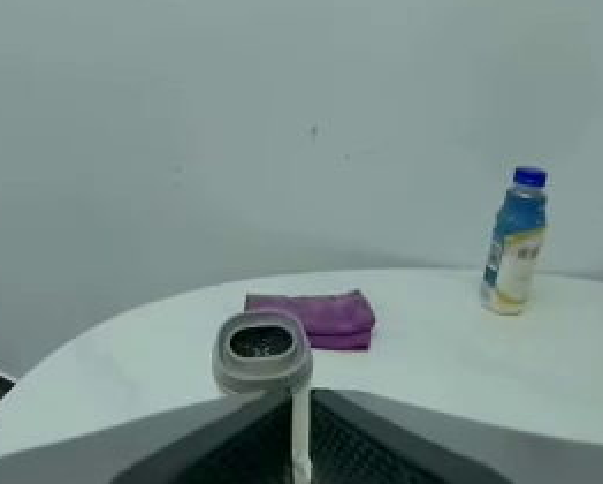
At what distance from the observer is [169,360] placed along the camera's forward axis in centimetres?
38.4

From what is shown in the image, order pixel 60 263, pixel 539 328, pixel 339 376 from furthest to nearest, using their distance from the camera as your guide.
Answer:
pixel 60 263
pixel 539 328
pixel 339 376

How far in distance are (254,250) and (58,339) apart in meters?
0.745

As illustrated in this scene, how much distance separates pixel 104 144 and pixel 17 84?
29.5cm

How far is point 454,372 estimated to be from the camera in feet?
1.199

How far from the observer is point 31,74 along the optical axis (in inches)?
23.36

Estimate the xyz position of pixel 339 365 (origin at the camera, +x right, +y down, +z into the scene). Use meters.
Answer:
(0.043, 0.140, 0.382)

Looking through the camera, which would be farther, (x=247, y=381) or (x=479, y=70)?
(x=479, y=70)

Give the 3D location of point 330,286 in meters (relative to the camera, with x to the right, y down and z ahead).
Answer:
(0.044, 0.070, 0.534)

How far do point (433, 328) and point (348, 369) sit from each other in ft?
0.454

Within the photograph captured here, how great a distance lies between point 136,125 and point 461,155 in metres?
0.575

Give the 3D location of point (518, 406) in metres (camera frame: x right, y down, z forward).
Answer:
(0.226, 0.174, 0.312)

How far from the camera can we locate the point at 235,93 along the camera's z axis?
1.771 ft

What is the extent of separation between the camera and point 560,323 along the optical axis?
0.426 m

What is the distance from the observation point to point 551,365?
0.358 metres

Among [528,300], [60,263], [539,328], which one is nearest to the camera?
[539,328]

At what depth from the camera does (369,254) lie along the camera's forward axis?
1.984 feet

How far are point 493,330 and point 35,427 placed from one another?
0.546 meters

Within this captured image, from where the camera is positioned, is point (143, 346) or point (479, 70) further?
point (479, 70)

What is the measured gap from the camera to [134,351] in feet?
1.289

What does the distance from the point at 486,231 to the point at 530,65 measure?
276mm

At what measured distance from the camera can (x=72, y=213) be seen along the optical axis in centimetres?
70.7

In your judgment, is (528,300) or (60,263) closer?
(528,300)
